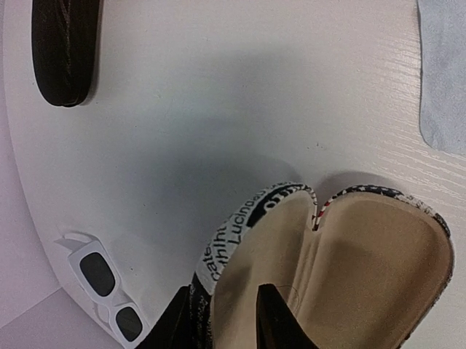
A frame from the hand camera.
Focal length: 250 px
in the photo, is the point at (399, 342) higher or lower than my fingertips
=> The point at (399, 342) is lower in the photo.
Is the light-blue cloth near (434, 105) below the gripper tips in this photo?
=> No.
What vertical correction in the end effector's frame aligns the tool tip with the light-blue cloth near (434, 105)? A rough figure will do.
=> It's 8 centimetres up.
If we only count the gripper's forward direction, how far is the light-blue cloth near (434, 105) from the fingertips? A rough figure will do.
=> Still 1 centimetre.
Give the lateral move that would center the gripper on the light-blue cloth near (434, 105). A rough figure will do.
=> I'd say 8 centimetres to the right.
